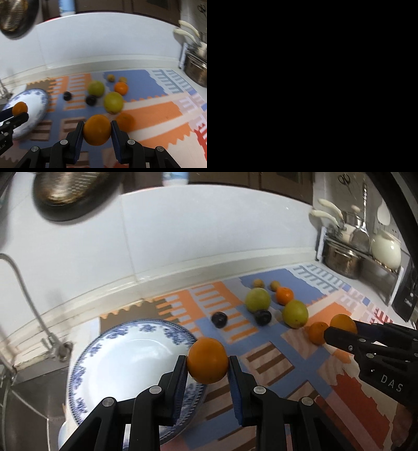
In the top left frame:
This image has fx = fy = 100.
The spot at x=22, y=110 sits 0.128 meters from the camera.
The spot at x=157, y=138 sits 0.162 meters from the camera.
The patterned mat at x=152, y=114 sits 0.218 meters from the camera.
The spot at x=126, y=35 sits 0.370 meters from the camera.
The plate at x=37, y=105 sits 0.248 meters from the camera.
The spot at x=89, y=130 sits 0.091 meters from the camera.
